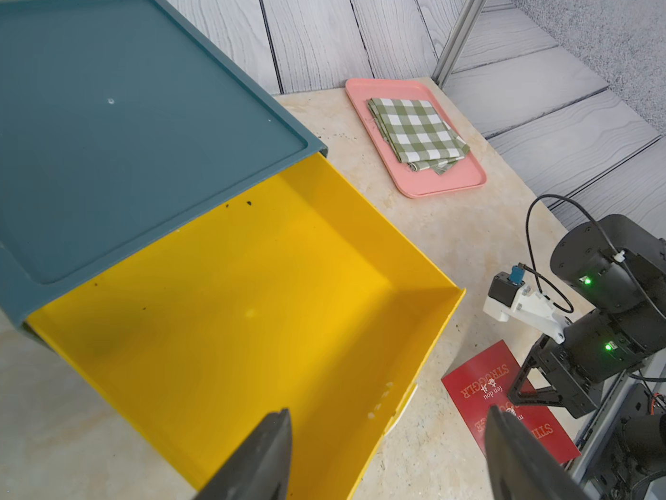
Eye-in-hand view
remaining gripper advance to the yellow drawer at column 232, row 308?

5.0 in

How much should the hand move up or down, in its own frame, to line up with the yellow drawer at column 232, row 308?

Down: 2.4 in

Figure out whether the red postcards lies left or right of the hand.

Right

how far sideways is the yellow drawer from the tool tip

Left: 4.3 in

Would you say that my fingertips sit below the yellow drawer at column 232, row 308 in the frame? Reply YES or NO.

YES

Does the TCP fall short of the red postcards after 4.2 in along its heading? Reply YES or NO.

YES

